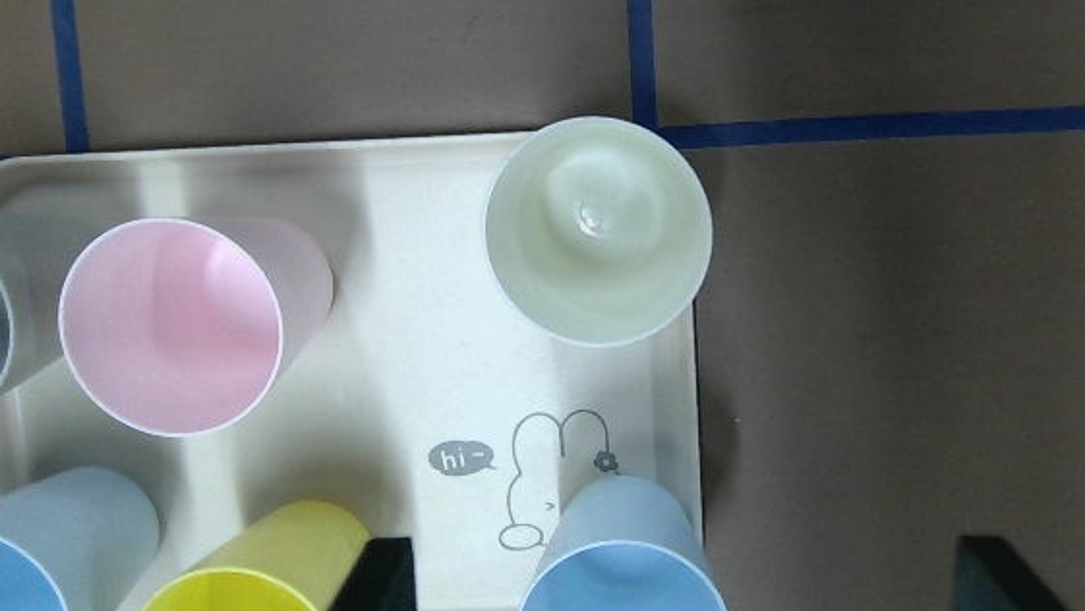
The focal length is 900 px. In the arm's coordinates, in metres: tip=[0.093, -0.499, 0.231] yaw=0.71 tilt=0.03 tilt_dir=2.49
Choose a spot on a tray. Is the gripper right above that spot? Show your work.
Tray: pixel (432, 412)
Going straight down, the gripper lands at: (660, 323)
Gap right in the image ~ -0.100 m
Gap up in the image ~ -0.038 m
Image right, in the arm's axes = (cos(yaw), sin(yaw)) = (cos(0.71), sin(0.71)) = (0.758, 0.652)
Image up, in the arm's axes = (-sin(yaw), cos(yaw)) = (-0.652, 0.758)
Move = gap right * image right + gap up * image up = -0.100 * (0.758, 0.652) + (-0.038) * (-0.652, 0.758) = (-0.051, -0.094) m
Goal = tip + move = (0.093, -0.499) + (-0.051, -0.094) = (0.042, -0.593) m
Length of the move = sqrt((-0.051)**2 + (-0.094)**2) = 0.107 m
Lined up (within 0.02 m)? 0.107 >= 0.02, so no
